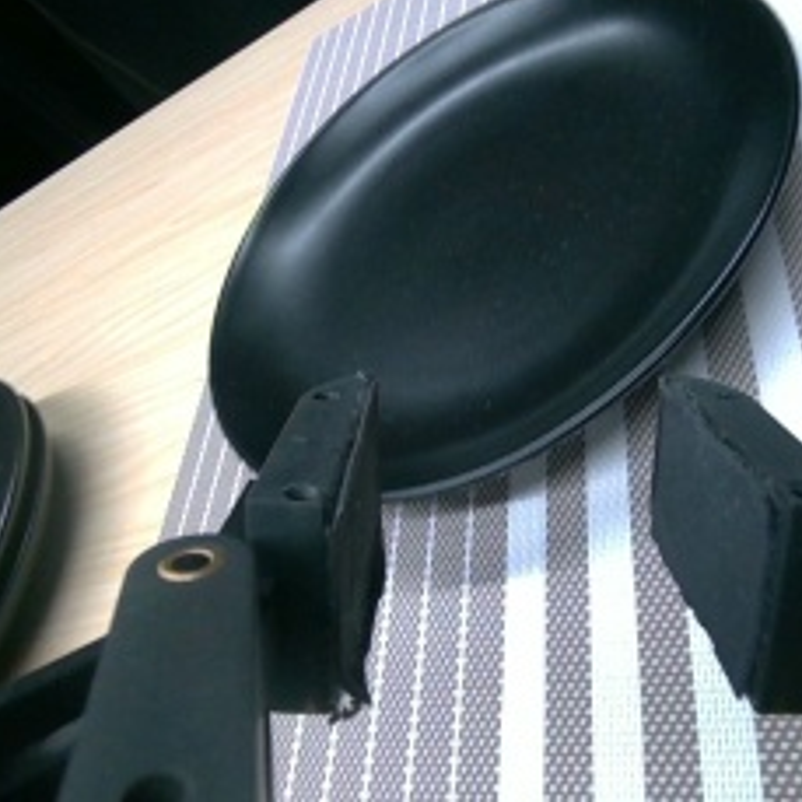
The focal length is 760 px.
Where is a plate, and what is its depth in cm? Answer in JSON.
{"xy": [499, 232], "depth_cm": 26.7}
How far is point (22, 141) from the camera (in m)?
1.592
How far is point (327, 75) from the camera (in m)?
0.419
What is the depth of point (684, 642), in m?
0.165
